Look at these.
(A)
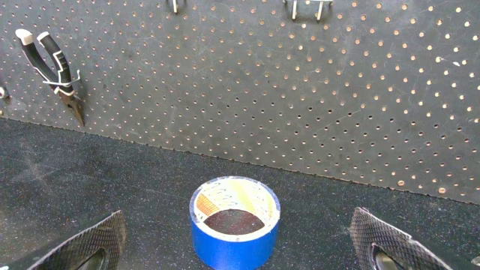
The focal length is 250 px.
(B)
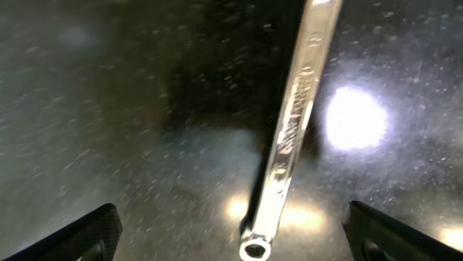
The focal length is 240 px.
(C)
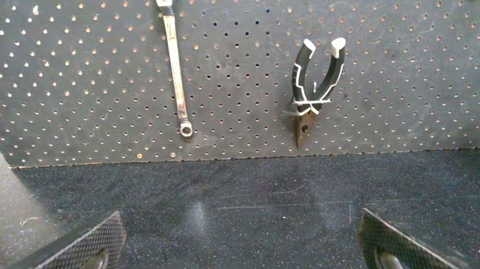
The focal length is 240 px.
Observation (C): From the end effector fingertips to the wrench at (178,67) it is 260 millimetres.
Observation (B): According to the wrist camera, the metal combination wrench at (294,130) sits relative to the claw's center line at 27 millimetres up.
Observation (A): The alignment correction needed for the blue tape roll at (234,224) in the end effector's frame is 8 millimetres left and 155 millimetres down.
